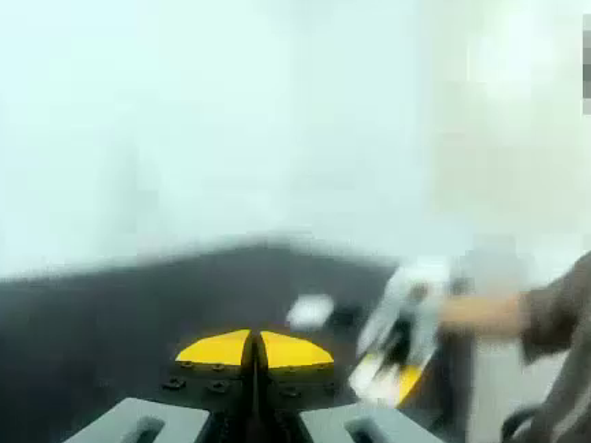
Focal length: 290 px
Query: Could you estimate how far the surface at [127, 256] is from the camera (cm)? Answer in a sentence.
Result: It's 58 cm away.
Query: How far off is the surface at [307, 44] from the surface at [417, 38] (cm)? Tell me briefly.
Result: roughly 37 cm
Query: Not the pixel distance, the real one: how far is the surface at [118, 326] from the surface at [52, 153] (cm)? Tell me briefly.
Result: ~35 cm
